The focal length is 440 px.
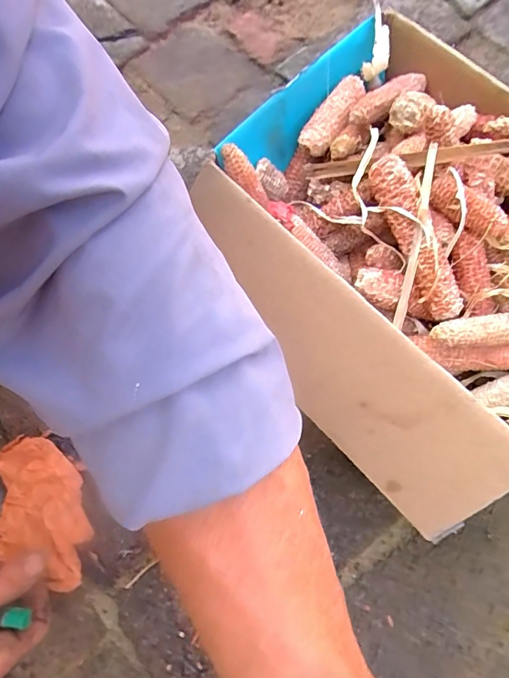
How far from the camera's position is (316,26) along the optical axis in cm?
60.3

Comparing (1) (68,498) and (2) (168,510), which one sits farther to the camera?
(1) (68,498)

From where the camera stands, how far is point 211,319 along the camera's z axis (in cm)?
13.9

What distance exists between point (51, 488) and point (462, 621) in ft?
1.317

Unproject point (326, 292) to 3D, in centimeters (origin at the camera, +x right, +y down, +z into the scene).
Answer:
(5.4, -3.5, 33.2)

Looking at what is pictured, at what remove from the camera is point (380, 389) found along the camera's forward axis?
0.340 meters

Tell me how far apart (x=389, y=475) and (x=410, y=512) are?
3.4 centimetres

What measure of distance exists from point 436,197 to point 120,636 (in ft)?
1.561

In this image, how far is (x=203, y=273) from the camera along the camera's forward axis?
0.471 feet

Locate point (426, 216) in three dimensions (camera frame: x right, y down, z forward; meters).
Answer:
(0.132, -0.094, 0.341)

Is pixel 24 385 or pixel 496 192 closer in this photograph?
pixel 24 385

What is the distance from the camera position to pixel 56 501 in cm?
42.6

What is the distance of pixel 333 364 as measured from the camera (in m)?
0.350

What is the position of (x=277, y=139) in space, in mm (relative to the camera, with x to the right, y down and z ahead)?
(21, -185, 410)

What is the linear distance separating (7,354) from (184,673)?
381 mm

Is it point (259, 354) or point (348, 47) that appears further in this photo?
point (348, 47)

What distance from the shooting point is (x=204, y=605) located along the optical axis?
0.141m

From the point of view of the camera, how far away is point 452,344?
353mm

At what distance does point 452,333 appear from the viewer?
0.346 m

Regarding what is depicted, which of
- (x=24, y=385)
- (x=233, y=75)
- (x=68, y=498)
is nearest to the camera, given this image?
(x=24, y=385)

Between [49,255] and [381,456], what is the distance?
0.299 m

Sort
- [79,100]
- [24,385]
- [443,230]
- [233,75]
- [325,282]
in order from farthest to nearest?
[233,75]
[443,230]
[325,282]
[24,385]
[79,100]

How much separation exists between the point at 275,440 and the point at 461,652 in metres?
0.391
